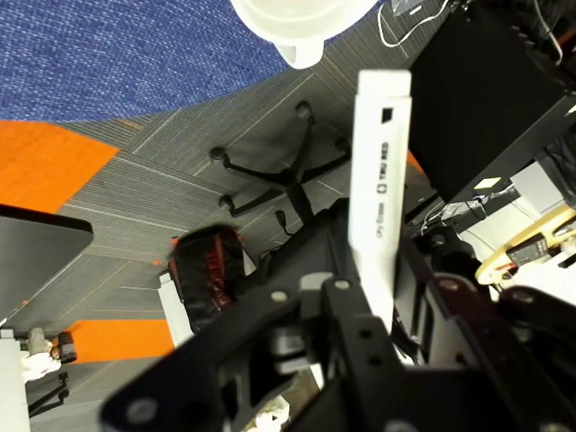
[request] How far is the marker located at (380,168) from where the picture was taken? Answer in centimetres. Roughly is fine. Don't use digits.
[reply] fifteen centimetres
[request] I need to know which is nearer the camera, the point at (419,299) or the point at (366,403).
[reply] the point at (366,403)
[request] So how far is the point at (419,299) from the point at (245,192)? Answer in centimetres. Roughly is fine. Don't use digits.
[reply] one hundred ninety-three centimetres
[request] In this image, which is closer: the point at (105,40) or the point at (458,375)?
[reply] the point at (458,375)
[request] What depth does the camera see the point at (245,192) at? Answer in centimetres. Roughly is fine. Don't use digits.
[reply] two hundred four centimetres
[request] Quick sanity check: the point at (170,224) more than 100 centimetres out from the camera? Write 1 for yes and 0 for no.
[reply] 1
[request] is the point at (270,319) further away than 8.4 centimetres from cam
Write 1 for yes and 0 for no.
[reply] 1
